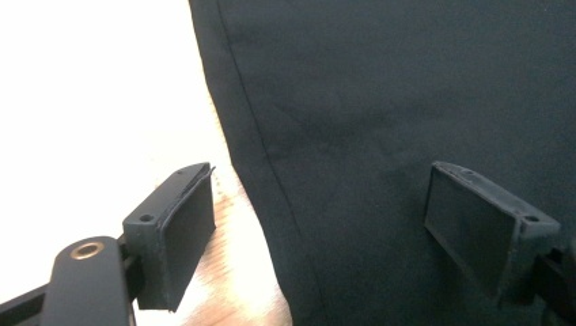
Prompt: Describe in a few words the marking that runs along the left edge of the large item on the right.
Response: A straight hem line

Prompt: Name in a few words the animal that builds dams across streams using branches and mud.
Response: The beaver

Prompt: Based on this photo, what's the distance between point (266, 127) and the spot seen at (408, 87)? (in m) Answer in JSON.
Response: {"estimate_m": 0.066}

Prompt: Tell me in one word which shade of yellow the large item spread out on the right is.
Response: Black

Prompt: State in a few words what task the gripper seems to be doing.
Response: Handling or folding cloth

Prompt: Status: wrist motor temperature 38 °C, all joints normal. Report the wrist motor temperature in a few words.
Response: 38 °C

